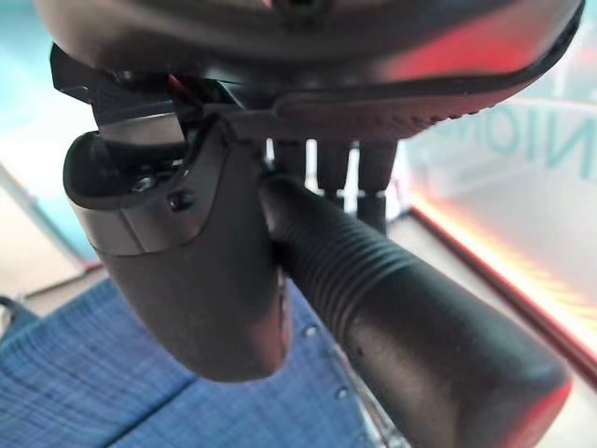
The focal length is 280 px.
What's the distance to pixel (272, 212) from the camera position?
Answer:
about 0.091 meters
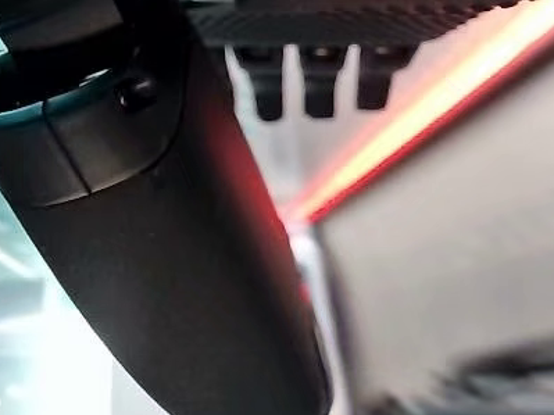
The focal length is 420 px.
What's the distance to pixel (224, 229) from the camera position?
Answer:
about 0.062 meters
